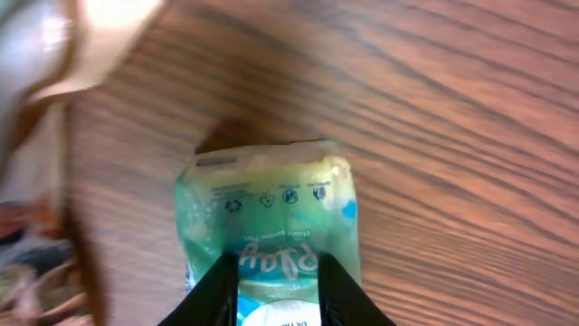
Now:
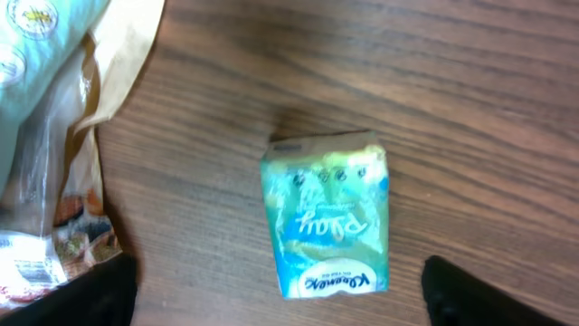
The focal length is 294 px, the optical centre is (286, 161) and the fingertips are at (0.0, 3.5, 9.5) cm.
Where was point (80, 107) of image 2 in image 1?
[42, 66]
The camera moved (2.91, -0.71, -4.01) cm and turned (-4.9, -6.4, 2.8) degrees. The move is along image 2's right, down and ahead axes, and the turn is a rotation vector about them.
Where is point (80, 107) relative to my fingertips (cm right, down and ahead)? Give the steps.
Match in image 1: (42, 66)
Lens distortion: small
Without the rotation = (42, 66) rotated by (4.9, 6.4, -2.8) degrees = (83, 57)
Disparity in y = 57 - 107 = -50 px
Pixels from centre = 57 - 161 = -104 px
Depth = (focal length · move down - pixels from centre · move ahead) / disparity = (294 · (-0.71) - (-104) · (-4.01)) / (-50) = (-208.74 - 417.04) / (-50) = -625.78 / (-50) = 12.5 cm
Right of the camera = (x - centre x) · depth / focal length = (80 - 286) · 12.5 / 294 = -8.8 cm
Down from the camera = (y - centre y) · depth / focal length = (107 - 161) · 12.5 / 294 = -2.3 cm
Offset = (right, down, depth) - fingertips = (-8.8, -2.3, 12.5) - (0.0, 3.5, 9.5) = (-8.8, -5.8, 3.0) cm
Between the fingers? no
